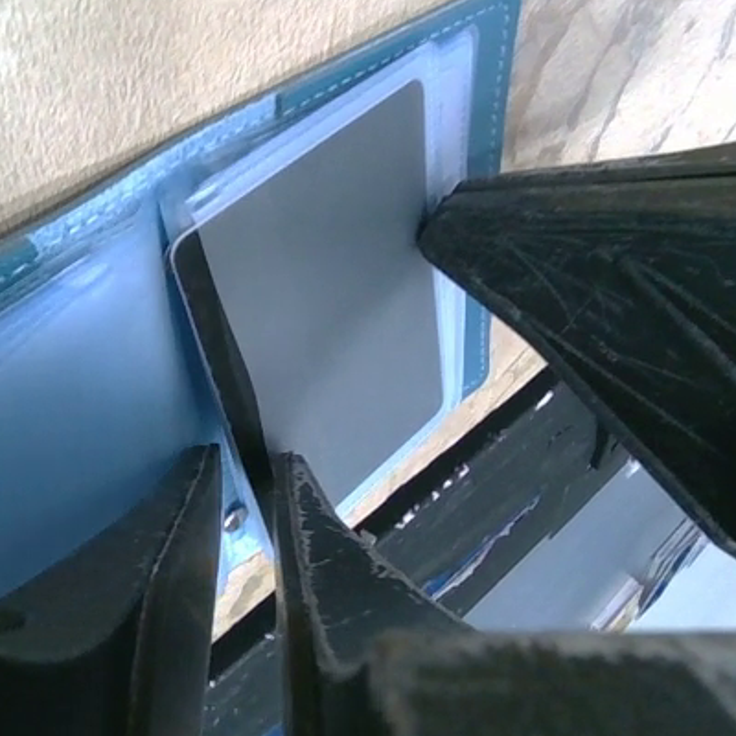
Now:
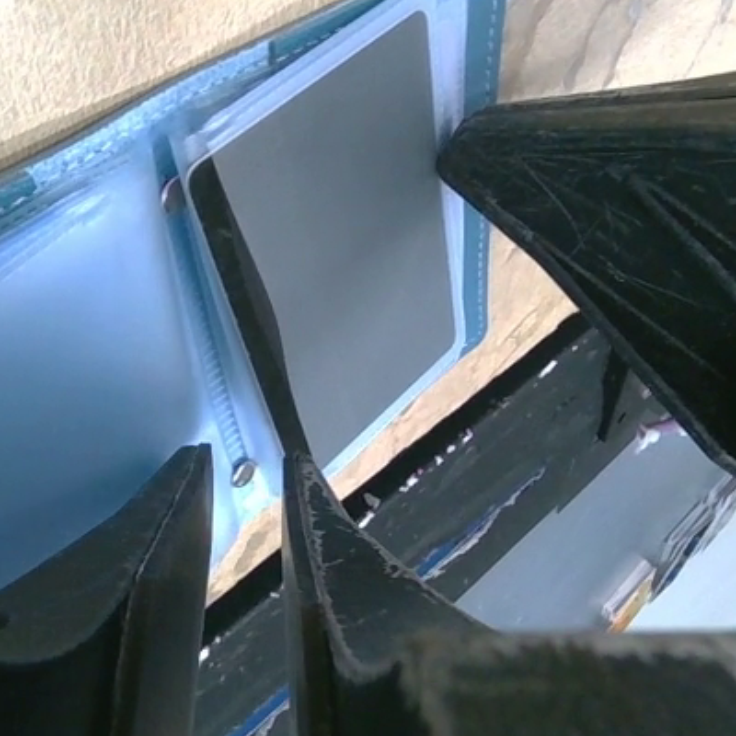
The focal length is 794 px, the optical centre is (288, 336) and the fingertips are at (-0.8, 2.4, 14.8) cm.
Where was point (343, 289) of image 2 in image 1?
[329, 356]
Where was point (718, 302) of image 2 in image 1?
[717, 383]
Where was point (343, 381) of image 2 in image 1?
[332, 440]
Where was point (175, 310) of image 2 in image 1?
[174, 372]
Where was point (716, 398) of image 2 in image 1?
[717, 480]
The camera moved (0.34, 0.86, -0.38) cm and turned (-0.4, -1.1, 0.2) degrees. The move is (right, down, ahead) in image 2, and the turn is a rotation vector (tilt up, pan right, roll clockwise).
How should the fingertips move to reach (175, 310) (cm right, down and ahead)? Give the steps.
In image 1: (174, 372)
Lens distortion: small
With the camera's turn undone = (174, 372) rotated by (0.4, 1.1, -0.2) degrees = (190, 367)
Shift in y = 367 − 310 = 57 px
Pixels from centre = 367 − 336 = 31 px
Depth = (focal length × move down − pixels from centre × move ahead) ÷ shift = (794 × 0.86 − 31 × (-0.38)) ÷ 57 = (682.84 − (-11.78)) ÷ 57 = 694.62 ÷ 57 = 12.2 cm
Right of the camera = (x − centre x) × depth ÷ focal length = (175 − 288) × 12.2 ÷ 794 = -1.7 cm
Down from the camera = (y − centre y) × depth ÷ focal length = (310 − 336) × 12.2 ÷ 794 = -0.4 cm
Offset = (right, down, depth) − fingertips = (-1.7, -0.4, 12.2) − (-0.8, 2.4, 14.8) = (-0.9, -2.8, -2.6) cm
Between the fingers? no
